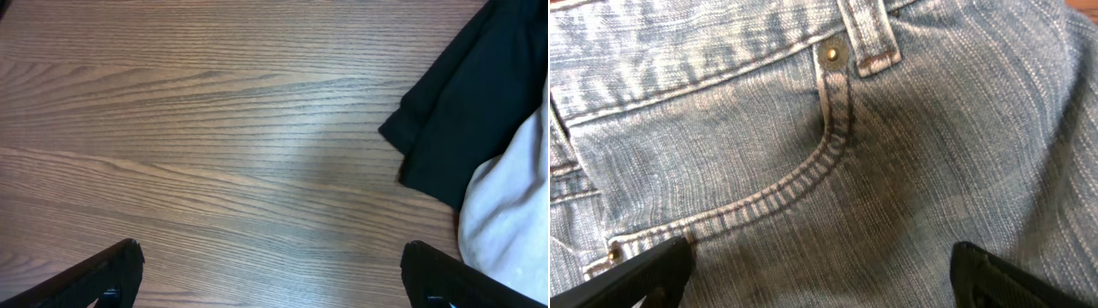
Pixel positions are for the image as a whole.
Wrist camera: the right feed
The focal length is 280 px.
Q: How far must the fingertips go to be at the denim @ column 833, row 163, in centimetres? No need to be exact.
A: Approximately 3 centimetres.
